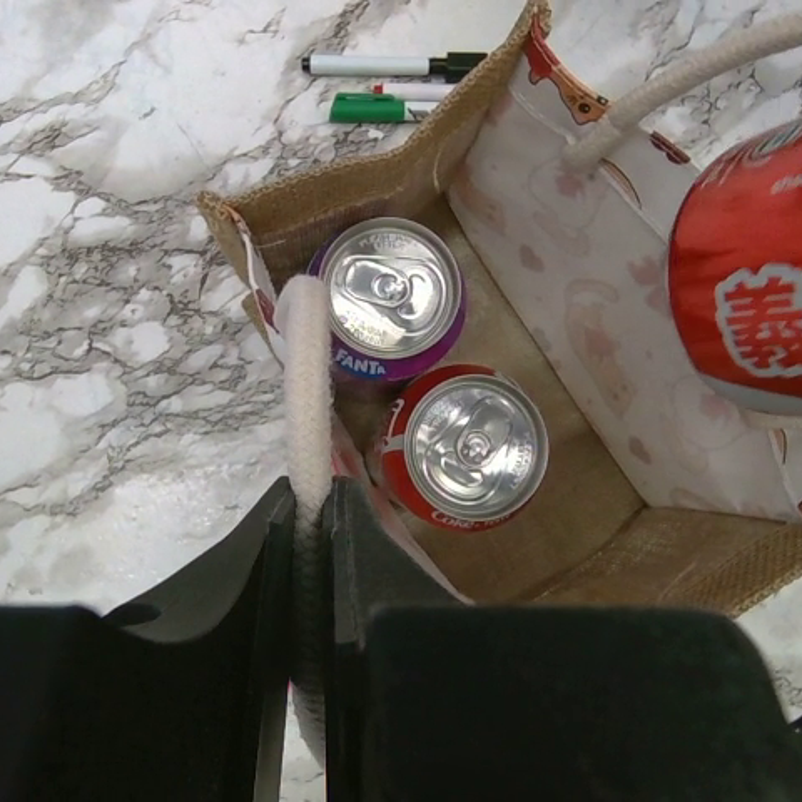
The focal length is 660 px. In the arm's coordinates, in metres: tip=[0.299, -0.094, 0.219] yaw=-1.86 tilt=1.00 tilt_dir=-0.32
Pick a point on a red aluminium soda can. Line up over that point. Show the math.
Red aluminium soda can: at (772, 238)
Where the gripper would land: (315, 491)
Error right in the image ≈ 0.082 m
Error up in the image ≈ 0.044 m
Image right, in the arm's axes = (cos(yaw), sin(yaw)) = (cos(-1.86), sin(-1.86)) = (-0.285, -0.958)
Image up, in the arm's axes = (-sin(yaw), cos(yaw)) = (0.958, -0.285)
Move = error right × image right + error up × image up = 0.082 × (-0.285, -0.958) + 0.044 × (0.958, -0.285) = (0.019, -0.091) m
New position = tip + move = (0.299, -0.094) + (0.019, -0.091) = (0.318, -0.185) m
Length of the move = √(0.019² + (-0.091)²) = 0.093 m
Lined up before the move (within 0.02 m)? 0.093 ≥ 0.02, so no
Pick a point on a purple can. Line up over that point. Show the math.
Purple can: at (391, 274)
Where the gripper would land: (315, 491)
Error right in the image ≈ 0.029 m
Error up in the image ≈ 0.081 m
Image right, in the arm's axes = (cos(yaw), sin(yaw)) = (cos(-1.86), sin(-1.86)) = (-0.285, -0.958)
Image up, in the arm's axes = (-sin(yaw), cos(yaw)) = (0.958, -0.285)
Move = error right × image right + error up × image up = 0.029 × (-0.285, -0.958) + 0.081 × (0.958, -0.285) = (0.069, -0.051) m
New position = tip + move = (0.299, -0.094) + (0.069, -0.051) = (0.368, -0.145) m
Length of the move = √(0.069² + (-0.051)²) = 0.086 m
Lined up before the move (within 0.02 m)? 0.086 ≥ 0.02, so no
